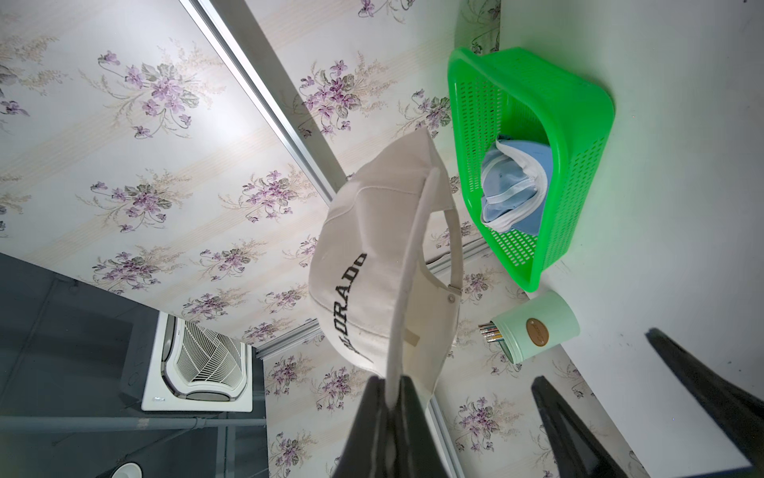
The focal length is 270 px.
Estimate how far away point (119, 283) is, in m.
0.613
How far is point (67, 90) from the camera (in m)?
0.359
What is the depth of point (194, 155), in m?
0.467
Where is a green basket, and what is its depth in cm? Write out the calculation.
Pixel: (502, 102)
Opposite edges: (480, 232), (542, 59)
Size in the image = √((542 - 480)² + (232 - 59)²) = 184 px
Actual size ≈ 34.9 cm
Distance from the camera = focal length × actual size / size in the image = 270 × 34.9 / 184 = 51.2 cm
